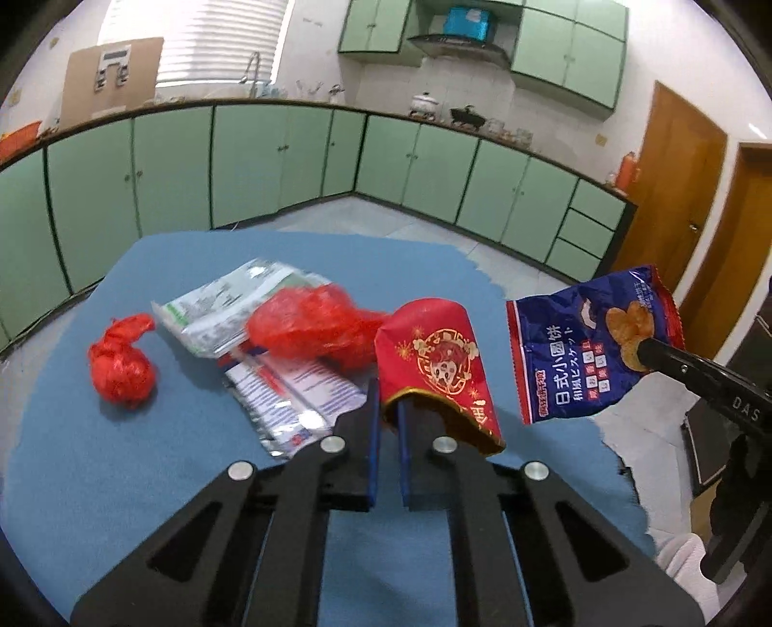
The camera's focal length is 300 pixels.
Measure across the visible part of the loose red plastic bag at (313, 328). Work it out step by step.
Real size ≈ 5.6 cm
Endpoints: (307, 360), (323, 284)
Size in pixels = √((323 - 307)² + (360 - 284)²) = 78 px
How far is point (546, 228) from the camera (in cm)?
181.0
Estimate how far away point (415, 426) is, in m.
0.09
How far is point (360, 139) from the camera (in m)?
2.14
